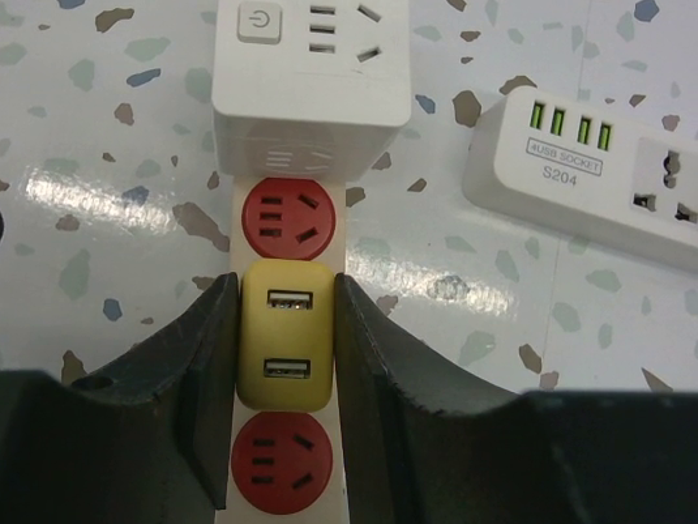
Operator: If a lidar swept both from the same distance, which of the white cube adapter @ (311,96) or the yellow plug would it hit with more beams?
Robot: the white cube adapter
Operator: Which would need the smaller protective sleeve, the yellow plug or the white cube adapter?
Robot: the yellow plug
